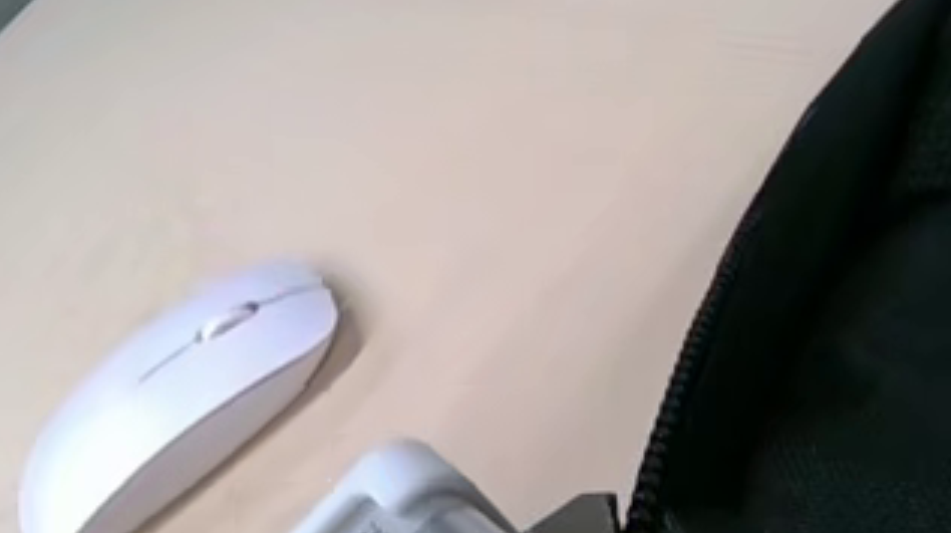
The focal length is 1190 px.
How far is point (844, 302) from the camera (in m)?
0.13
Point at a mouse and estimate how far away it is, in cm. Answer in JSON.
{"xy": [200, 380], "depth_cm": 31.0}
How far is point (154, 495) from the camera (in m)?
0.31
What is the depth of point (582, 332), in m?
0.27
